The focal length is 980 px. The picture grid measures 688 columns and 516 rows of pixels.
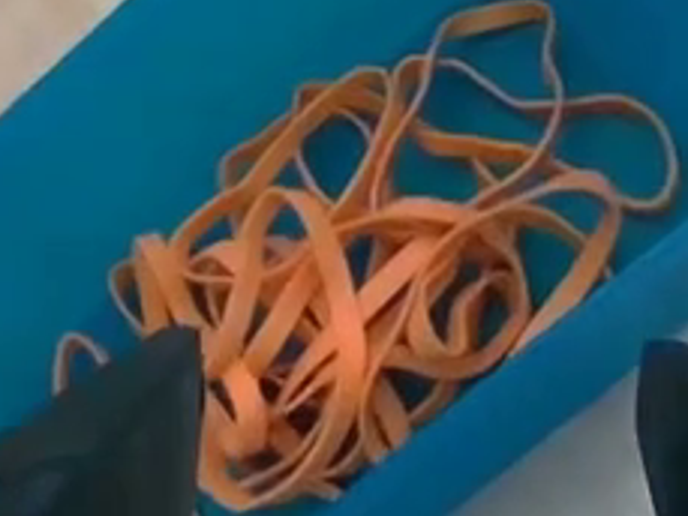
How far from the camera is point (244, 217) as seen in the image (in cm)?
25.0

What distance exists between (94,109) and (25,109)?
0.02m

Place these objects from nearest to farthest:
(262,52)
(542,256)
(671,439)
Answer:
(671,439) → (542,256) → (262,52)

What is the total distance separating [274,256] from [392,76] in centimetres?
5.4

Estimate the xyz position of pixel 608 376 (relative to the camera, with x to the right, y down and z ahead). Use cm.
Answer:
(5.4, 2.4, 20.2)

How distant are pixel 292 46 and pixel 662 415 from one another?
173mm

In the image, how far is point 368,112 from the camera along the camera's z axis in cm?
25.2

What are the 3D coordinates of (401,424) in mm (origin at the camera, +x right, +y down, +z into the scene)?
(12, 36, 218)

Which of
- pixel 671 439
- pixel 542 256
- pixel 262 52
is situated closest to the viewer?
pixel 671 439

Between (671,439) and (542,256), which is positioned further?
(542,256)

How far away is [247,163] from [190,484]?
17.4 cm

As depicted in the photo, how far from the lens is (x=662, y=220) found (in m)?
0.21

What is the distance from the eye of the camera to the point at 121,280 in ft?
0.89

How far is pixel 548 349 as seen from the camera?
0.16 meters

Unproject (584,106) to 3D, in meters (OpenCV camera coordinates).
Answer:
(0.056, -0.036, 0.229)

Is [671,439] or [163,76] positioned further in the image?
[163,76]

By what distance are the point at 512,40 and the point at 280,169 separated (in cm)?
6.8

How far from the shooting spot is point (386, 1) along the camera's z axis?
25.1 cm

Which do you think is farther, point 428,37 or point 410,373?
point 428,37

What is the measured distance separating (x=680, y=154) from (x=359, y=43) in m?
0.09

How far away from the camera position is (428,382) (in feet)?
0.73

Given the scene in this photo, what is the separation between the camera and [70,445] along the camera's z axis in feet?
0.25

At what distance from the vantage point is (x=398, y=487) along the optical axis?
0.573 feet
